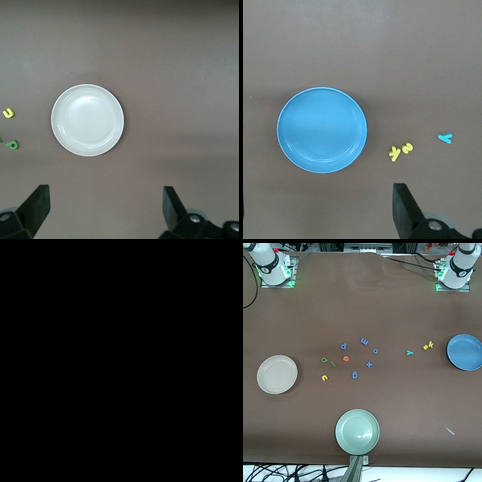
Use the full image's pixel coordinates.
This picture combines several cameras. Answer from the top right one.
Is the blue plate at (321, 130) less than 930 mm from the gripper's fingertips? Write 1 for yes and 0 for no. 1
